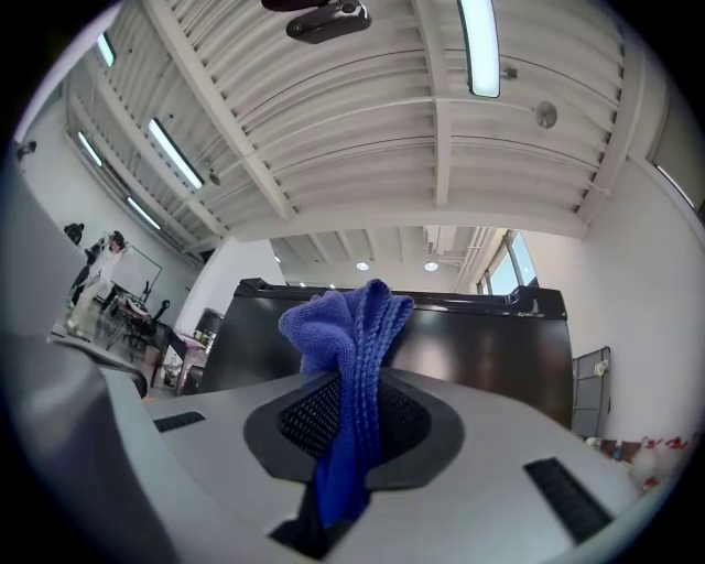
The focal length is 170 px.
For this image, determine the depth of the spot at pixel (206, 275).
7.7 ft

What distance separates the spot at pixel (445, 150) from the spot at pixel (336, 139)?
3.3 ft

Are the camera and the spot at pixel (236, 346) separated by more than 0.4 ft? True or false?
true

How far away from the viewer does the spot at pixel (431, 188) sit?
5.1 ft

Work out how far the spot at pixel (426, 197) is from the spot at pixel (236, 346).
6.5 ft

